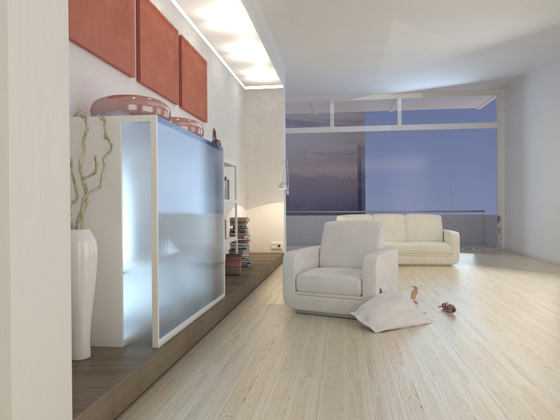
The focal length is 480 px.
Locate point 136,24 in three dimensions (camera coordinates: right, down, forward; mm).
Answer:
(-1255, -1623, 4241)

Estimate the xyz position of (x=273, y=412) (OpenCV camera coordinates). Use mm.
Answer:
(-31, 989, 2368)

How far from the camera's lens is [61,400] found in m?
1.85

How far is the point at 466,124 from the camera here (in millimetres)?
10946

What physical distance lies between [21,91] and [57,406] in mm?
1153

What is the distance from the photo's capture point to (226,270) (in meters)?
6.01

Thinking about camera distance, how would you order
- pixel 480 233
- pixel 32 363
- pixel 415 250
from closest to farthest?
pixel 32 363 < pixel 415 250 < pixel 480 233

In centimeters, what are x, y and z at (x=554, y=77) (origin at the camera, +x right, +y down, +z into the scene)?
(466, -224, 822)

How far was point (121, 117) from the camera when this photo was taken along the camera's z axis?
2.91 metres

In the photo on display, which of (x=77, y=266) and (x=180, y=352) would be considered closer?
(x=77, y=266)

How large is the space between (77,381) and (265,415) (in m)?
0.92

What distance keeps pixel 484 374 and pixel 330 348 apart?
1.02 metres

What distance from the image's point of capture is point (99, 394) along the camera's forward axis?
2.19 meters

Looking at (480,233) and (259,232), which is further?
(480,233)

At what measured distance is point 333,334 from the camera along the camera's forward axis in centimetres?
381

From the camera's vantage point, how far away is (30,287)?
1.67m

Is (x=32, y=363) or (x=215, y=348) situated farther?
(x=215, y=348)

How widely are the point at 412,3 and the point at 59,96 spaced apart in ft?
17.9

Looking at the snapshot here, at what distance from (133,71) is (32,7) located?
247 centimetres

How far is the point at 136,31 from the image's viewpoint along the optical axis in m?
4.23

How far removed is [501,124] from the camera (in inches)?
427

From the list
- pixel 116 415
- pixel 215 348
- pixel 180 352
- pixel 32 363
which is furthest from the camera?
pixel 215 348

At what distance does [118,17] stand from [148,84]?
696mm
